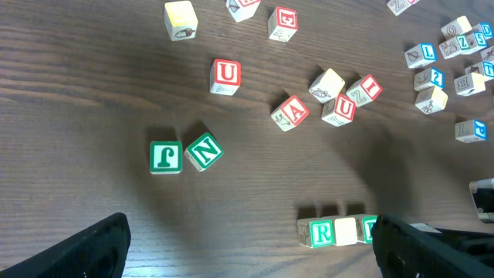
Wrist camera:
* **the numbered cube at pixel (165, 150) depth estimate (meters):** 0.247
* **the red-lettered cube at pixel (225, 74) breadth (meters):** 0.034
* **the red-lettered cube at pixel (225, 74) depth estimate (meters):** 0.284
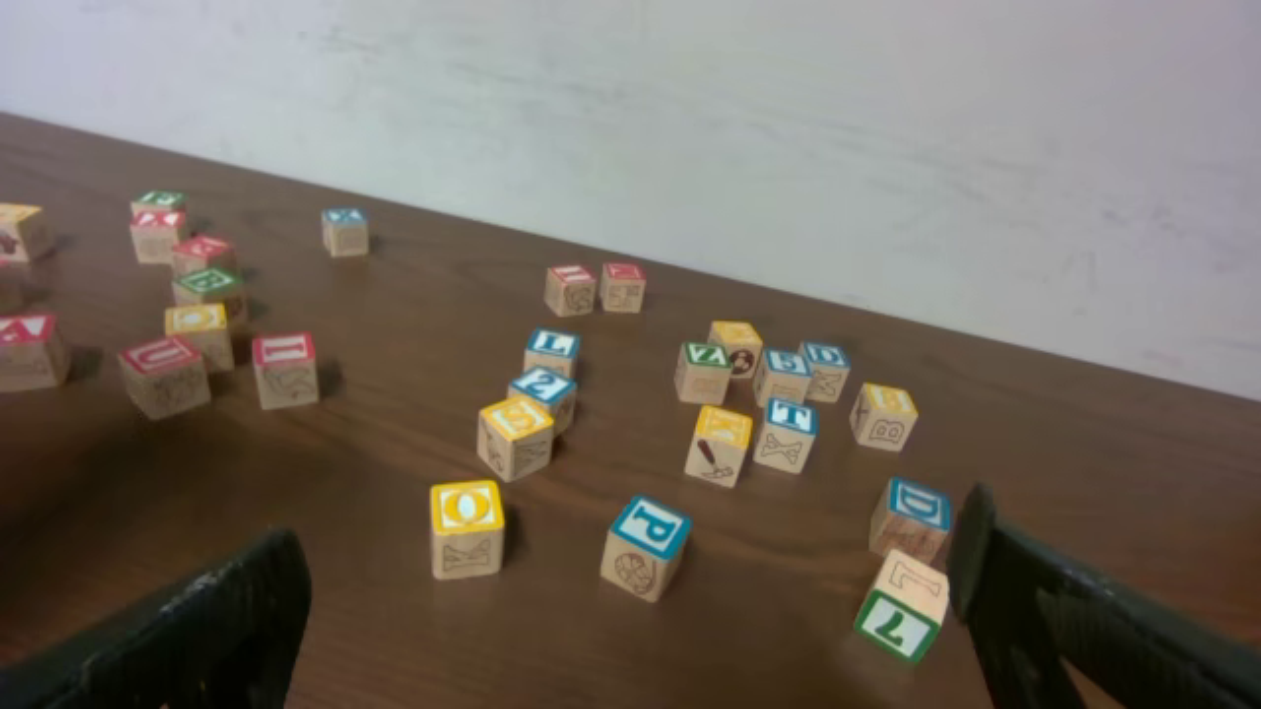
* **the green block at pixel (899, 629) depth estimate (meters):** 0.283
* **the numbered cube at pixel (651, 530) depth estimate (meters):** 0.282
